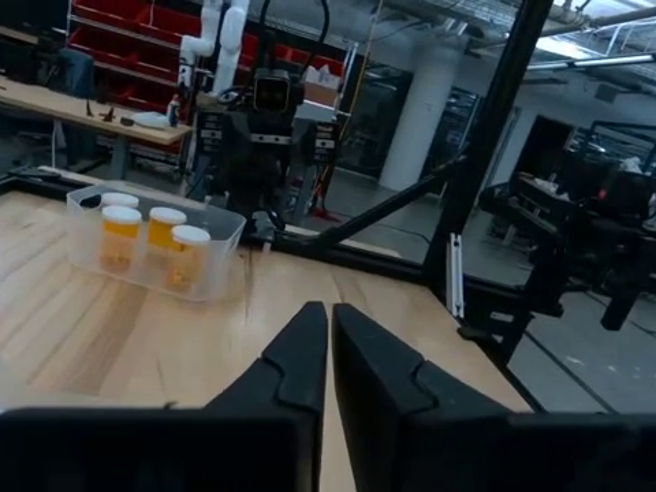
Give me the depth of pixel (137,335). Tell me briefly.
From the lens, pixel (137,335) is about 0.42 m away.

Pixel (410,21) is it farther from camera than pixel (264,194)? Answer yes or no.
yes

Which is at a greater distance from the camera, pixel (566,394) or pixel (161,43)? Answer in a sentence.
Seen from the camera, of pixel (566,394) and pixel (161,43) the further one is pixel (161,43).

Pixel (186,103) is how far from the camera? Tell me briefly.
Pixel (186,103) sits 2.64 m from the camera.

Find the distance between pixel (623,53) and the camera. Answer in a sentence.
The distance from the camera to pixel (623,53) comes out to 5.08 m.

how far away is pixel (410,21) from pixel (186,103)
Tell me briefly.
The straight-line distance between pixel (186,103) and pixel (410,21) is 3.58 m.

